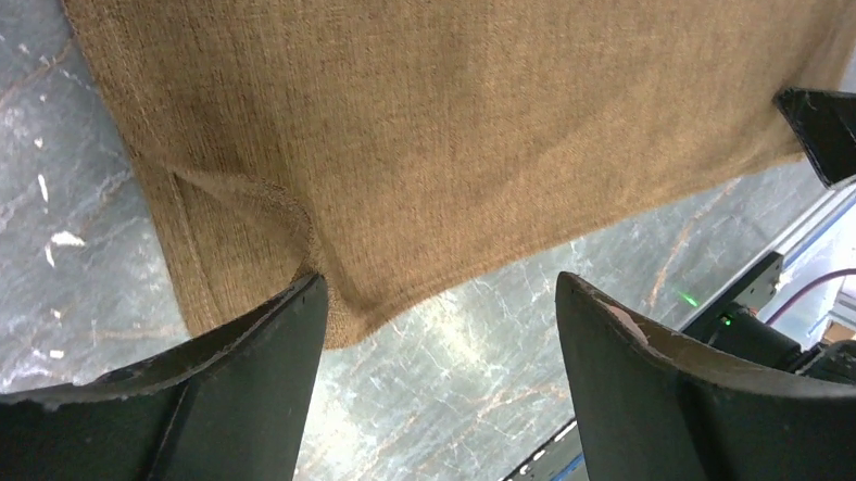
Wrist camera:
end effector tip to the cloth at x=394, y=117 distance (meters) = 0.07
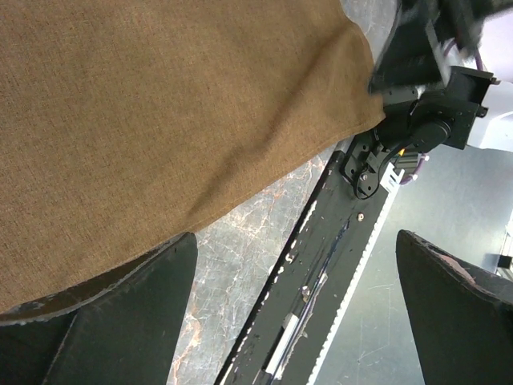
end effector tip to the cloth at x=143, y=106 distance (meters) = 0.23
